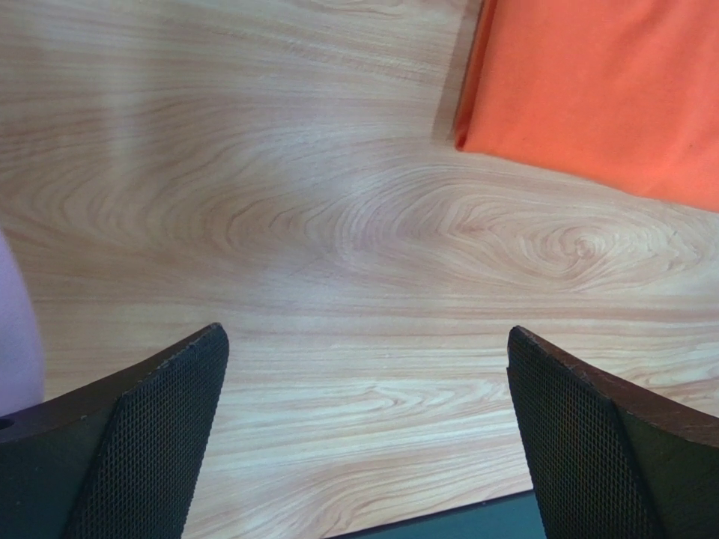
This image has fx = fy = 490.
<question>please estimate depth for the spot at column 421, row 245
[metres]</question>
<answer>Somewhere near 0.22 m.</answer>
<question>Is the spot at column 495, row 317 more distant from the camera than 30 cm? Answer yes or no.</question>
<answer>no</answer>
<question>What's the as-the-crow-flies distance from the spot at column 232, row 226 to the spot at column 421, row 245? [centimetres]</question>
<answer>8 cm or so.</answer>
